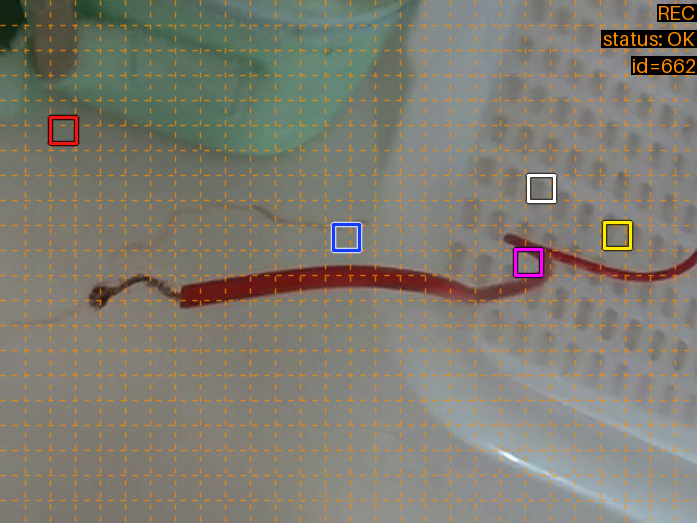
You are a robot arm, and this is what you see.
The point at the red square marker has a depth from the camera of 22.2 cm.
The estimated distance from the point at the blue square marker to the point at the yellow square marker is 9.3 cm.
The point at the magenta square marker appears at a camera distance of 24.9 cm.
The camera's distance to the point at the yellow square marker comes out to 26.0 cm.
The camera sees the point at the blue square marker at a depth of 24.0 cm.
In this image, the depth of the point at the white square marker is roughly 25.6 cm.
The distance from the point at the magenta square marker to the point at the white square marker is 2.6 cm.
